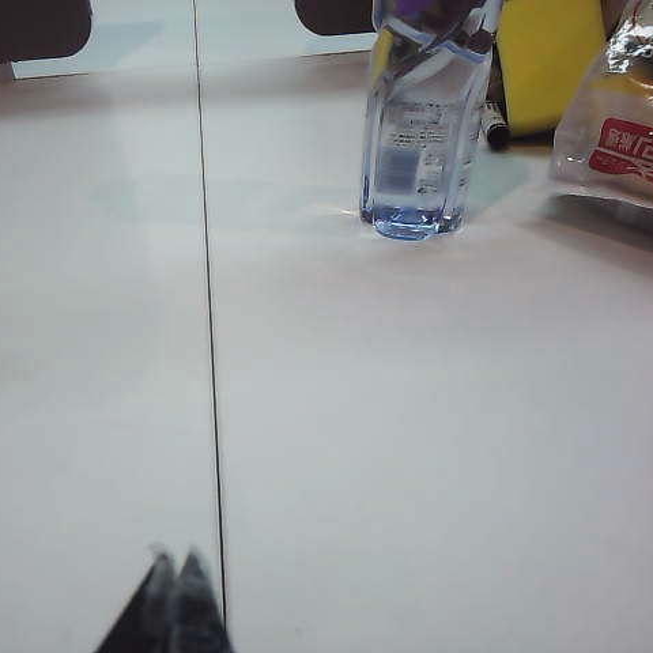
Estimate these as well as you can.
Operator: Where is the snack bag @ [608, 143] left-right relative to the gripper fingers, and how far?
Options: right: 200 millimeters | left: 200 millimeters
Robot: right: 200 millimeters
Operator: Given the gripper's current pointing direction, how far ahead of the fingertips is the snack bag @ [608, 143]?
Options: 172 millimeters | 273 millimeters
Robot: 273 millimeters
